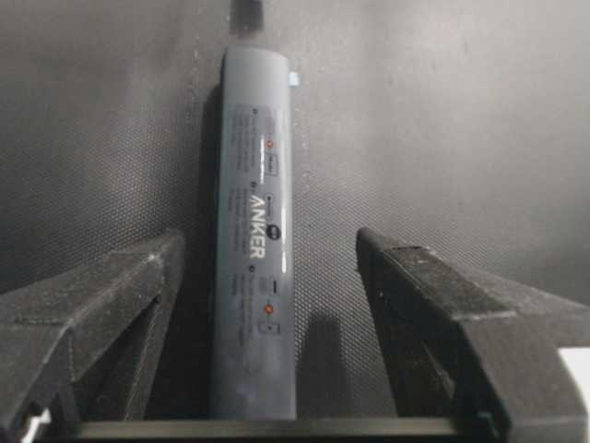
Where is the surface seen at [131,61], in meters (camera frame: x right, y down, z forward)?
(-0.042, -0.043, 0.161)

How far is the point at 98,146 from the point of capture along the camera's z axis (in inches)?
5.88

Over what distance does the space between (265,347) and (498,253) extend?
0.075m

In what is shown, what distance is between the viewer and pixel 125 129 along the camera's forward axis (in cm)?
15.3

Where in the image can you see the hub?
(253, 232)

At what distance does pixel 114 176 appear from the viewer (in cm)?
14.7

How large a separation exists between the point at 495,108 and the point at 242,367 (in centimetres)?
10.9

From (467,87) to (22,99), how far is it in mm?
127

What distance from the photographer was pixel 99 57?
0.522 feet

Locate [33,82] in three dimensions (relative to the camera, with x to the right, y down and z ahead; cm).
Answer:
(-6.5, -3.5, 15.2)

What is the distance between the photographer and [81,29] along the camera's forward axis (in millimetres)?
162

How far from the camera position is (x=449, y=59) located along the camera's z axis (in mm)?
182

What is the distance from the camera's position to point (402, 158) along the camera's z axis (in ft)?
0.546

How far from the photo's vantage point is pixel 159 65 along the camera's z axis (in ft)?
0.532

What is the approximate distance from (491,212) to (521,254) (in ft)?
0.045
